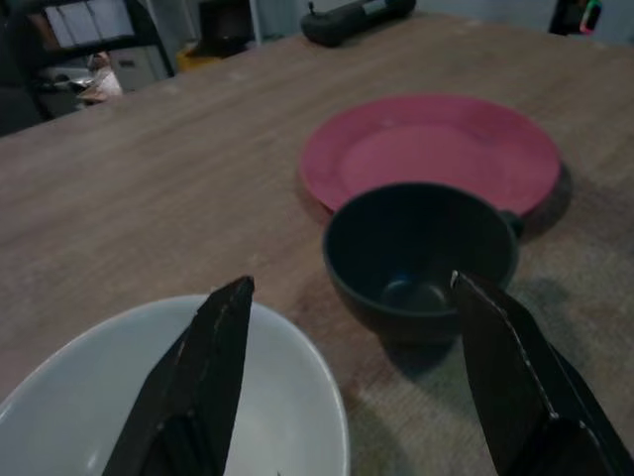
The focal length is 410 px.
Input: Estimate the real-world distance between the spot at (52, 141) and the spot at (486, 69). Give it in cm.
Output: 53.7 cm
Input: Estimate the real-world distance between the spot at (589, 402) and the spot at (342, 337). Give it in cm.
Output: 17.8 cm
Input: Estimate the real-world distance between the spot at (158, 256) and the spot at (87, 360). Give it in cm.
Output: 12.6 cm
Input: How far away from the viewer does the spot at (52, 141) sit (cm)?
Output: Looks like 48.7 cm.
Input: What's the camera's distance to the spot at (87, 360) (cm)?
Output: I'd estimate 19.5 cm.
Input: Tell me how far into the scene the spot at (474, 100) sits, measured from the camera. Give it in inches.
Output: Estimated at 16.0 in.
